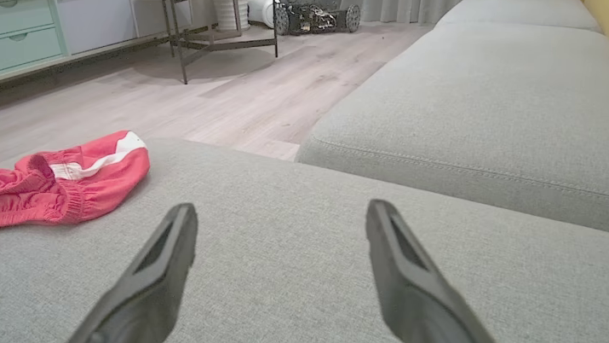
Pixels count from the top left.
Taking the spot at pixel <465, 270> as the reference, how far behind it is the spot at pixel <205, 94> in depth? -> 1.70 metres
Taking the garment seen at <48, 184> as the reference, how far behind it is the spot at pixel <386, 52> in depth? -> 2.26 metres
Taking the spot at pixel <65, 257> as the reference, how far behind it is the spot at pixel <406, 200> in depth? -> 0.09 metres
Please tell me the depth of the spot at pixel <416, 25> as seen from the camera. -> 3.58 metres
